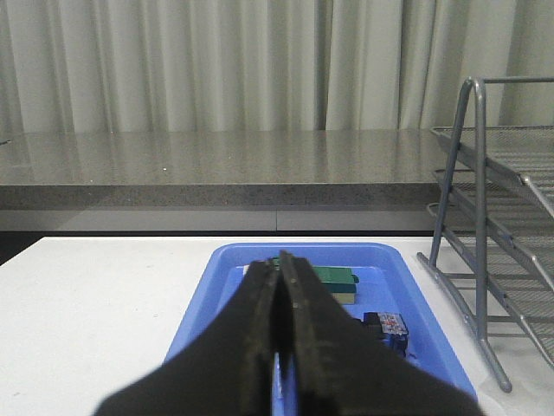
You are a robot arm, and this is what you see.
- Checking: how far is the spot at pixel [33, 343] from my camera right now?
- 47.0 cm.
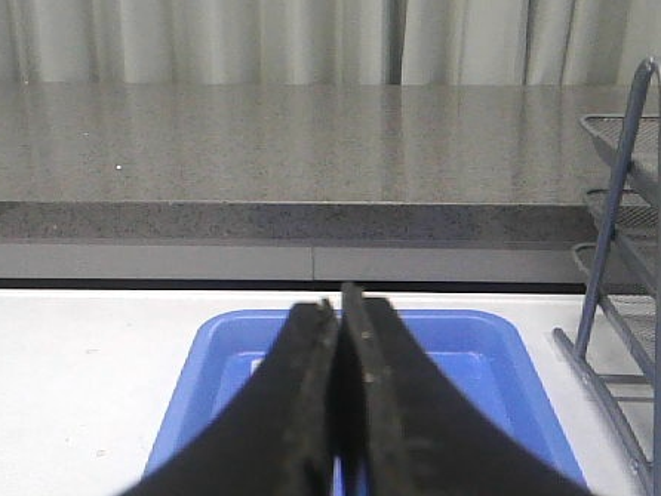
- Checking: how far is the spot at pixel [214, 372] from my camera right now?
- 59.0 cm.
